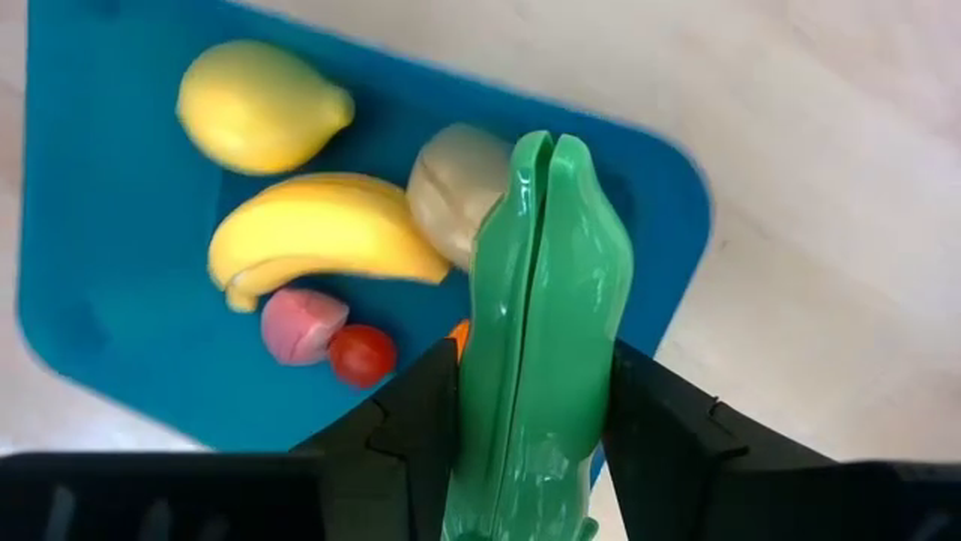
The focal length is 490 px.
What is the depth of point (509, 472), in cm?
8.0
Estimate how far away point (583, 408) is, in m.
0.08
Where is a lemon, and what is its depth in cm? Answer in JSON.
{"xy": [262, 104], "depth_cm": 15.1}
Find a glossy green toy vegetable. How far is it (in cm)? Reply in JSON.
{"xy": [539, 286], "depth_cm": 7.5}
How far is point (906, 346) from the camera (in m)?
0.15
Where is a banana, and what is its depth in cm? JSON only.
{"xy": [322, 233], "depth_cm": 16.1}
